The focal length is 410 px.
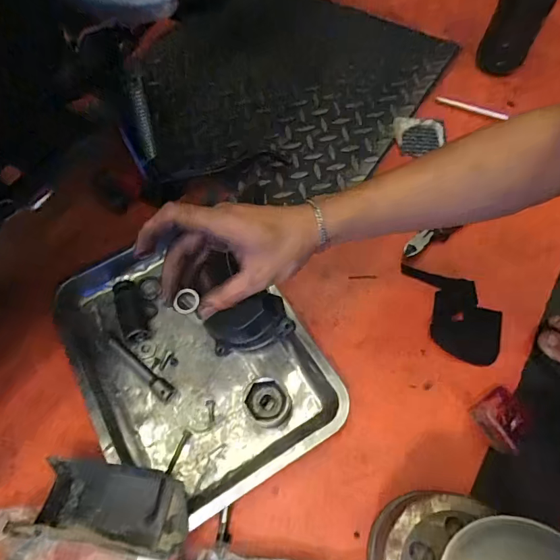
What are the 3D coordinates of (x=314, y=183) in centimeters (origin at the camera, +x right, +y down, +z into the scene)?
(5.5, -15.1, 64.5)

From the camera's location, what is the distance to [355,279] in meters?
0.563

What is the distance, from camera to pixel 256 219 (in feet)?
1.048

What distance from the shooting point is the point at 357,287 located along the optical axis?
560mm

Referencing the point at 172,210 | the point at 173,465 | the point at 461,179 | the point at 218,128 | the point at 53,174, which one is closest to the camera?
the point at 172,210

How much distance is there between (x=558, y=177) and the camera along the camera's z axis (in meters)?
0.348

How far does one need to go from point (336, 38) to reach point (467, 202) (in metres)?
0.643

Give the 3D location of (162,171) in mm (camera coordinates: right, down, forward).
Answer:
(-174, -160, 609)

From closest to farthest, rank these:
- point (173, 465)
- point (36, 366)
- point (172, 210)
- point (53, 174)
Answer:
point (172, 210) < point (173, 465) < point (36, 366) < point (53, 174)

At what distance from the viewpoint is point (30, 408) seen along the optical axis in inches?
19.84

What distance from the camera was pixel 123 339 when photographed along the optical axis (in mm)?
522

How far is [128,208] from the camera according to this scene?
2.088 ft

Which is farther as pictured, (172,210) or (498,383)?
(498,383)

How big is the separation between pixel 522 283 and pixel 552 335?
0.317 feet

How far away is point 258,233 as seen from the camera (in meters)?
0.320

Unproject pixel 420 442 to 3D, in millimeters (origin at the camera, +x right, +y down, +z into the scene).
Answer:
(162, 189, 470)

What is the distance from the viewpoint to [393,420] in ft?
1.583

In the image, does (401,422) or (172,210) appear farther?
(401,422)

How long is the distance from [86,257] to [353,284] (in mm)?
426

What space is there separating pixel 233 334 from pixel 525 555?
332 millimetres

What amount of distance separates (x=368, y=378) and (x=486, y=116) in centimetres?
50.1

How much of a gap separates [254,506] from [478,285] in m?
0.408
